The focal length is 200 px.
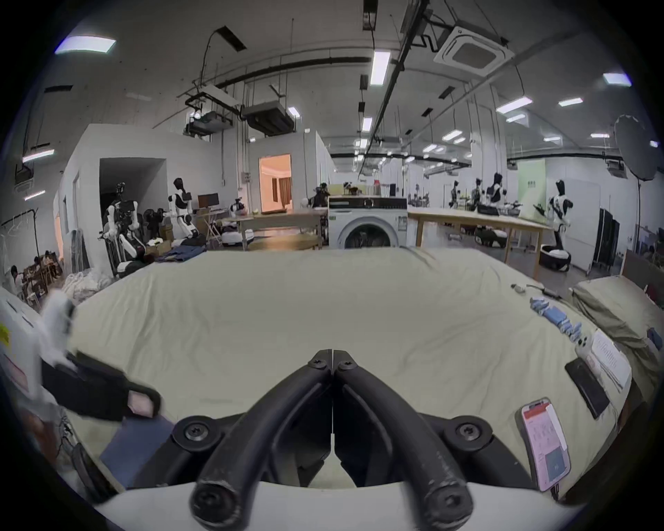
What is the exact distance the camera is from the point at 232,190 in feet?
17.48

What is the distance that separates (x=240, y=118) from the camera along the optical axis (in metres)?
4.31

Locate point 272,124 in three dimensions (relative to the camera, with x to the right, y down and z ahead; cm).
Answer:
(-170.1, -404.6, 455.4)

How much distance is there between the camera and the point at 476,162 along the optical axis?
4.63 m

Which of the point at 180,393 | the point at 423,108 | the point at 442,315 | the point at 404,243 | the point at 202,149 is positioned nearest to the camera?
the point at 180,393

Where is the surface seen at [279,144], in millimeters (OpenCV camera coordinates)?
(-1701, -3914, 5448)

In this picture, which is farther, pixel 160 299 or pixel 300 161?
pixel 300 161

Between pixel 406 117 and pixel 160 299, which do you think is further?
pixel 406 117

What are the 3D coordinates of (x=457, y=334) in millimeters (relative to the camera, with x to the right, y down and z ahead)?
(264, 145, 345)

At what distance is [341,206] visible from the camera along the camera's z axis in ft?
4.45

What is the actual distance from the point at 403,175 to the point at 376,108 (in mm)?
3317

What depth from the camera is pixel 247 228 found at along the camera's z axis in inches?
64.72

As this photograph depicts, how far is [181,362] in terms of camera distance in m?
0.28

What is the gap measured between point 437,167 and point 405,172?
4.669ft

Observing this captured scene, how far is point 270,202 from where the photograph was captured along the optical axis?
657.6cm

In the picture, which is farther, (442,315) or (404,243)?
(404,243)

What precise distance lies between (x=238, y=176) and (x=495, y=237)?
22.850 feet

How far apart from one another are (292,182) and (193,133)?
11.988 ft

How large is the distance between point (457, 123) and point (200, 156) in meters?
8.68

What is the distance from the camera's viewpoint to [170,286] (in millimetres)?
592

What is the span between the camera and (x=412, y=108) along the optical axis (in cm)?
619.7

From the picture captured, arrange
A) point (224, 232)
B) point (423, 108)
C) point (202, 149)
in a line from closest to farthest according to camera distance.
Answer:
point (224, 232) < point (202, 149) < point (423, 108)

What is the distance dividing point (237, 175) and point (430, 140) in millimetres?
7551
